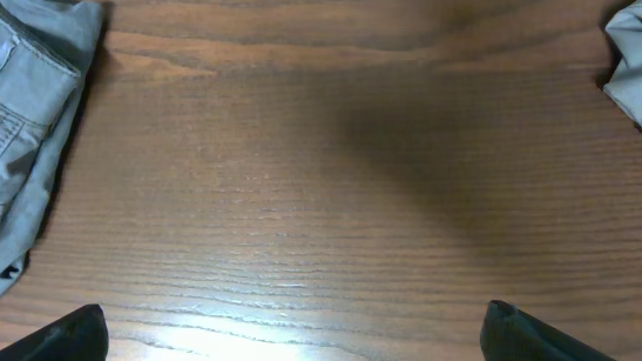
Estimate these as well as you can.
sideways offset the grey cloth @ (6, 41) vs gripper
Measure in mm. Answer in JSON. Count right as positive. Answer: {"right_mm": -169}
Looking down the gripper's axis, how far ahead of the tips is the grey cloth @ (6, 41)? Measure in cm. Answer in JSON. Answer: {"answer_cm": 16.7}
